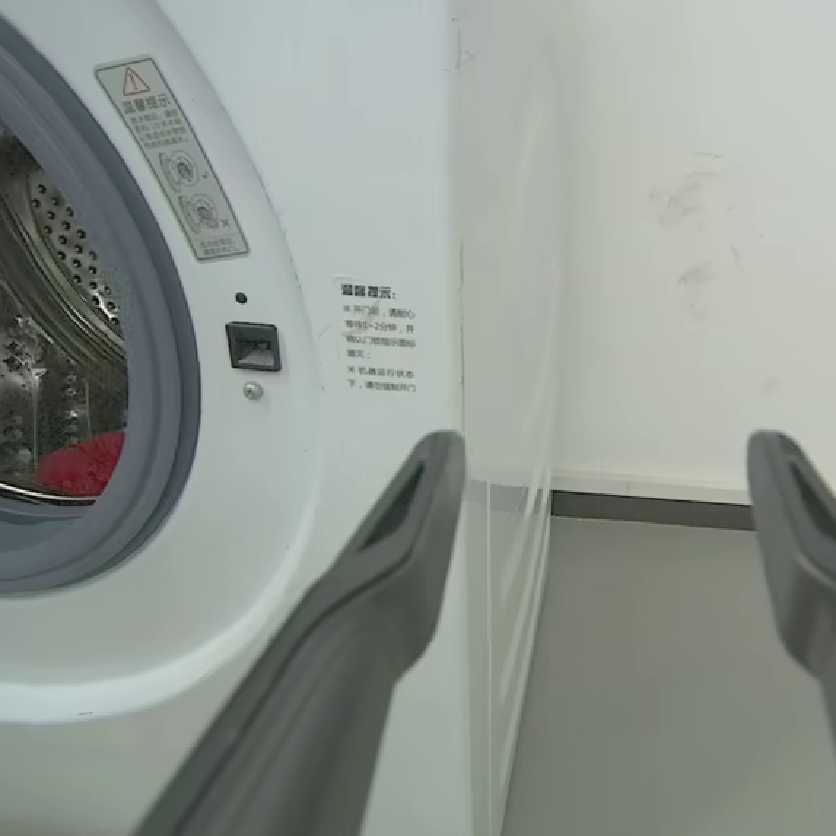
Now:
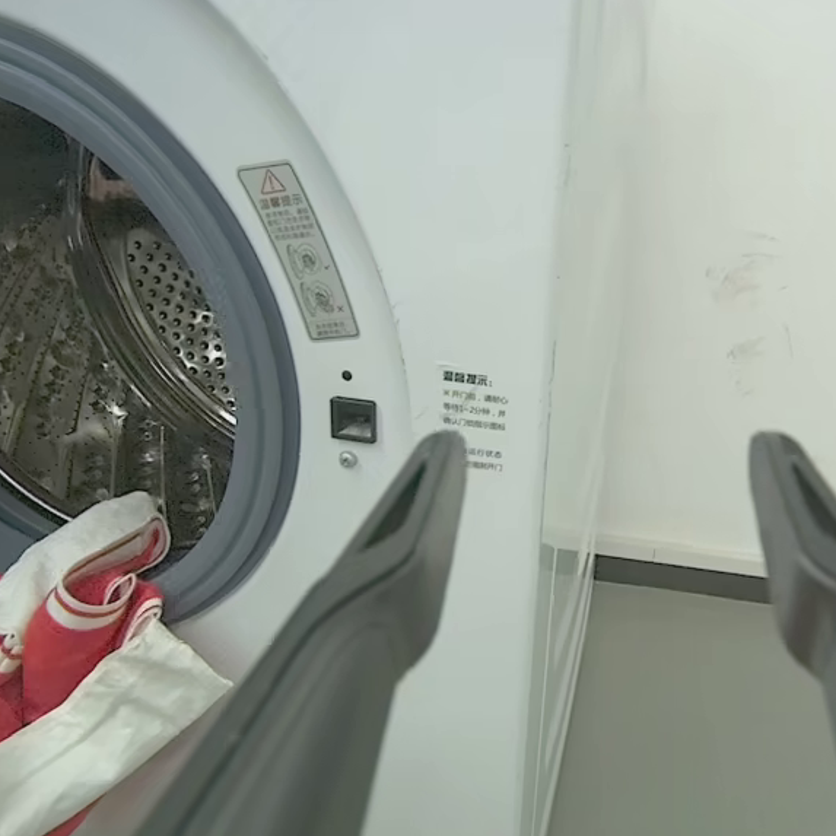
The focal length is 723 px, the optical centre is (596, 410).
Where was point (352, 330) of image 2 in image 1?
[241, 247]
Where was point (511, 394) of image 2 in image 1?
[418, 308]
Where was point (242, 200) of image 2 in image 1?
[104, 105]
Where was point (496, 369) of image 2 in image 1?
[400, 281]
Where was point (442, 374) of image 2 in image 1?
[341, 288]
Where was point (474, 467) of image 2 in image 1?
[388, 391]
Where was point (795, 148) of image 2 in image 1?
[736, 58]
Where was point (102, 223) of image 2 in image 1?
[0, 166]
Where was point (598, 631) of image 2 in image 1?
[557, 567]
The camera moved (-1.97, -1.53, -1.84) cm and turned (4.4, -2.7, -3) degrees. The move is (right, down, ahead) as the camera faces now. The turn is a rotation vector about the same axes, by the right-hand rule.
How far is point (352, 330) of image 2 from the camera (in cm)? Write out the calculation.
Same point in image 1: (241, 247)
Lens distortion: small
Without the rotation = (241, 247) rotated by (-4.4, 2.7, 3) degrees = (294, 291)
Parallax in x = 294 - 352 = -58 px
Pixels from centre = 294 - 596 = -302 px
Depth = (focal length * move right - pixels from centre * move ahead) / parallax = (723 * (-1.97) - (-302) * (-1.84)) / (-58) = (-1424.31 - 555.68) / (-58) = -1979.99 / (-58) = 34.1 cm
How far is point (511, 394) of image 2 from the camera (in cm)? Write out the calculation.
Same point in image 1: (418, 308)
Lens distortion: small
Without the rotation = (418, 308) rotated by (-4.4, 2.7, 3) degrees = (459, 357)
Parallax in x = 459 - 511 = -52 px
Pixels from centre = 459 - 596 = -137 px
Depth = (focal length * move right - pixels from centre * move ahead) / parallax = (723 * (-1.97) - (-137) * (-1.84)) / (-52) = (-1424.31 - 252.08) / (-52) = -1676.39 / (-52) = 32.2 cm
